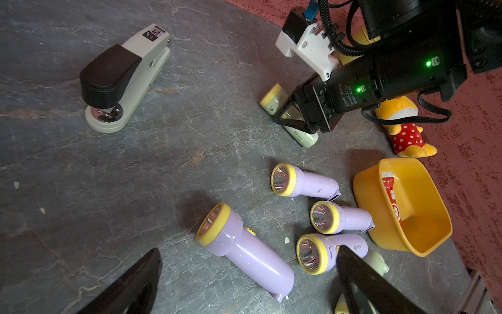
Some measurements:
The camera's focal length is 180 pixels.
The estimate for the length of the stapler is 13.7cm.
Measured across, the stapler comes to 6.5cm.
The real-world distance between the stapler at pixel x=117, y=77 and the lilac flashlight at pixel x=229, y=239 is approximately 17.8cm.
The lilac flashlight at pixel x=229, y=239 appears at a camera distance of 17.6cm.
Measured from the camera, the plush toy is 49.1cm away.
